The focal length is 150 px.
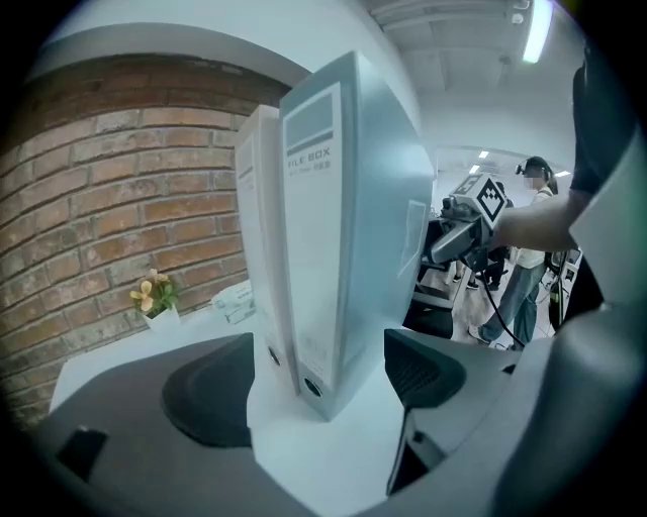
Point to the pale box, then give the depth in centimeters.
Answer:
(259, 232), 9.8 centimeters

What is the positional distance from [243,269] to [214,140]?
0.374 metres

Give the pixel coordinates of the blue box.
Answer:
(343, 232)

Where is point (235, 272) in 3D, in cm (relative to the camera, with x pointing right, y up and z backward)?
(-25.4, -4.0, -42.5)

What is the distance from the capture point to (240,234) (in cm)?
41.4

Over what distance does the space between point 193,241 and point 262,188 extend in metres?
0.371

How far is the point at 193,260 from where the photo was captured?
32.9 centimetres

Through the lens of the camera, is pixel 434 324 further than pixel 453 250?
Yes

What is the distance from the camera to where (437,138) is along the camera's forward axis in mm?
1596

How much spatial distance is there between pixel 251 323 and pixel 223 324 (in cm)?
6.9

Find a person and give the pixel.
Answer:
(531, 252)

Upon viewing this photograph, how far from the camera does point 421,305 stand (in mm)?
623

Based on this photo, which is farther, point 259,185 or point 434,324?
point 434,324

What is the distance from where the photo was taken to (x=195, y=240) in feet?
1.063

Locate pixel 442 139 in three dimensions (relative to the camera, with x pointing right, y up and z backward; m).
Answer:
(1.858, 1.809, -1.572)

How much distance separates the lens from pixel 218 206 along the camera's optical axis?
0.351 metres

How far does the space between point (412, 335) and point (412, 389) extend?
0.025m

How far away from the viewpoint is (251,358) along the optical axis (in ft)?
0.241

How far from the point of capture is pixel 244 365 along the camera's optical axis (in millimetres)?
66
